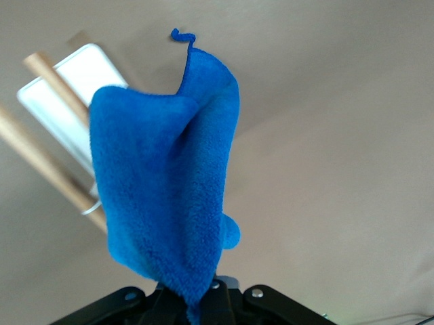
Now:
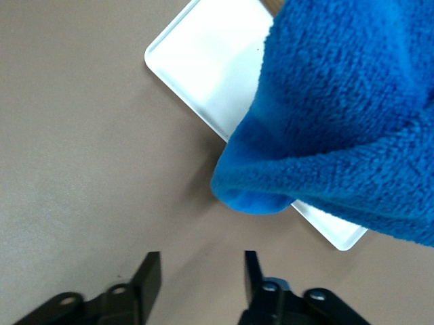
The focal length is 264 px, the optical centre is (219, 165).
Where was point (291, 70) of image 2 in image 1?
moved
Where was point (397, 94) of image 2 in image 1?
moved
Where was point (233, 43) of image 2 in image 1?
[83, 95]
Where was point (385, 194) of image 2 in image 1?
moved
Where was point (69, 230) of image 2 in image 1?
out of view
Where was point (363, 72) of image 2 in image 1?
moved
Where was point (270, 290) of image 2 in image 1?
on the gripper
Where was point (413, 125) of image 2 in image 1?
moved
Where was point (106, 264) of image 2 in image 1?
out of view
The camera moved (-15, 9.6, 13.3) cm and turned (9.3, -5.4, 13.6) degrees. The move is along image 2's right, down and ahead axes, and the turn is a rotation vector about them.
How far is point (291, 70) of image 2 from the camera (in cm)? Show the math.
In image 1: it moved, so can't triangulate
Estimated depth ≈ 8.2 cm
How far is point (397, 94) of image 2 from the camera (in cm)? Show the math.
In image 1: it moved, so can't triangulate
Estimated depth ≈ 7.5 cm
